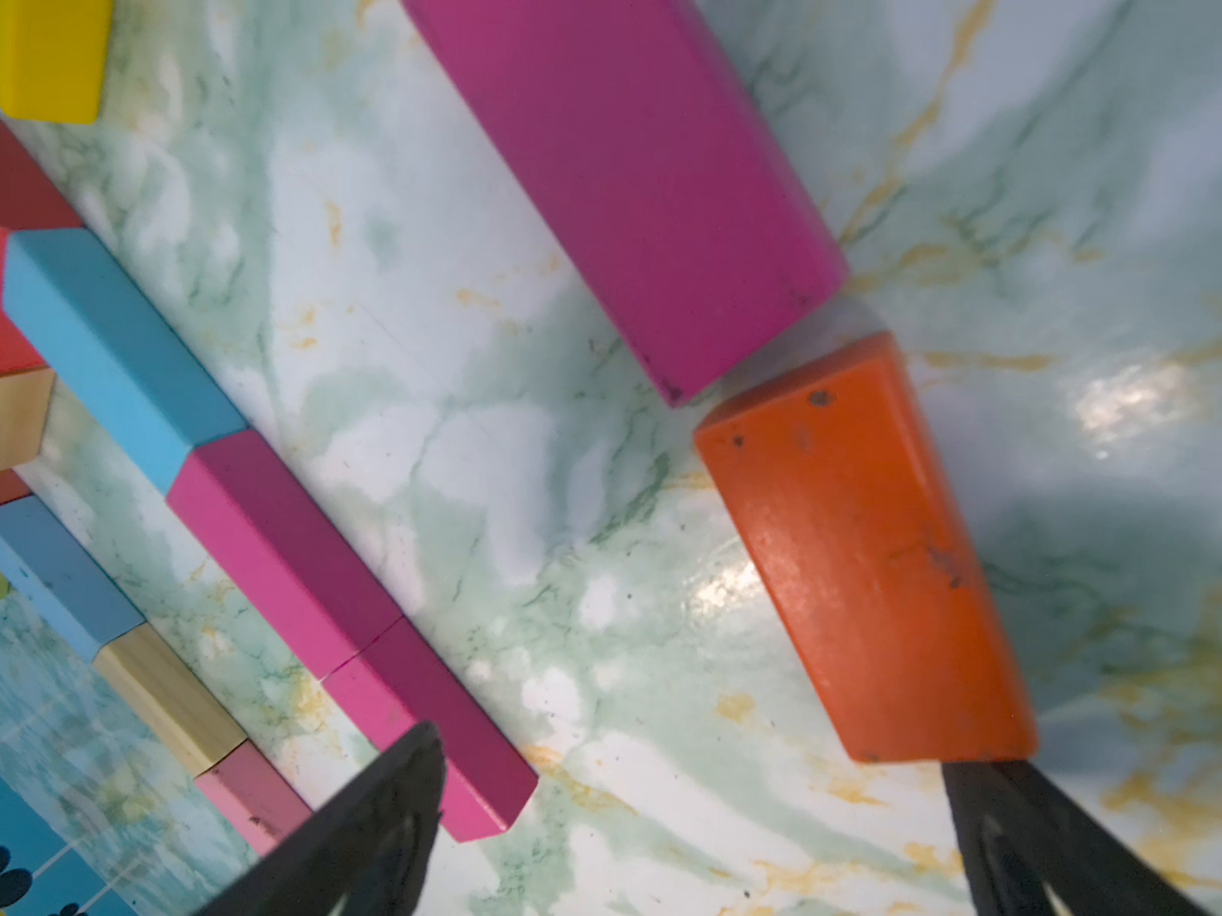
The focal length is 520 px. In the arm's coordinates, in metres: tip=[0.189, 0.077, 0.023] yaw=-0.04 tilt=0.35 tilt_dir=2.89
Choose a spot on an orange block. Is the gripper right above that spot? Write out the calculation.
Orange block: at (817, 450)
Spot straight below the gripper: (714, 676)
Offset right in the image ≈ 0.018 m
Offset up in the image ≈ 0.058 m
Image right, in the arm's axes = (cos(yaw), sin(yaw)) = (cos(-0.04), sin(-0.04)) = (0.999, -0.040)
Image up, in the arm's axes = (-sin(yaw), cos(yaw)) = (0.040, 0.999)
Move = offset right × image right + offset up × image up = 0.018 × (0.999, -0.040) + 0.058 × (0.040, 0.999) = (0.020, 0.057) m
Target = tip + move = (0.189, 0.077) + (0.020, 0.057) = (0.209, 0.134) m
Length of the move = √(0.020² + 0.057²) = 0.060 m
Lined up (within 0.02 m)? 0.060 ≥ 0.02, so no
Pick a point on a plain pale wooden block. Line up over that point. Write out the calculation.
Plain pale wooden block: at (140, 666)
Spot straight below the gripper: (714, 676)
Offset right in the image ≈ -0.230 m
Offset up in the image ≈ -0.066 m
Image right, in the arm's axes = (cos(yaw), sin(yaw)) = (cos(-0.04), sin(-0.04)) = (0.999, -0.040)
Image up, in the arm's axes = (-sin(yaw), cos(yaw)) = (0.040, 0.999)
Move = offset right × image right + offset up × image up = -0.230 × (0.999, -0.040) + (-0.066) × (0.040, 0.999) = (-0.232, -0.057) m
Target = tip + move = (0.189, 0.077) + (-0.232, -0.057) = (-0.043, 0.020) m
Length of the move = √((-0.232)² + (-0.057)²) = 0.239 m
Lined up before the move (within 0.02 m)? 0.239 ≥ 0.02, so no
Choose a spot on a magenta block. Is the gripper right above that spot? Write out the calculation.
Magenta block: at (393, 688)
Spot straight below the gripper: (714, 676)
Offset right in the image ≈ -0.081 m
Offset up in the image ≈ -0.019 m
Image right, in the arm's axes = (cos(yaw), sin(yaw)) = (cos(-0.04), sin(-0.04)) = (0.999, -0.040)
Image up, in the arm's axes = (-sin(yaw), cos(yaw)) = (0.040, 0.999)
Move = offset right × image right + offset up × image up = -0.081 × (0.999, -0.040) + (-0.019) × (0.040, 0.999) = (-0.082, -0.016) m
Target = tip + move = (0.189, 0.077) + (-0.082, -0.016) = (0.107, 0.061) m
Length of the move = √((-0.082)² + (-0.016)²) = 0.084 m
Lined up (within 0.02 m)? 0.084 ≥ 0.02, so no
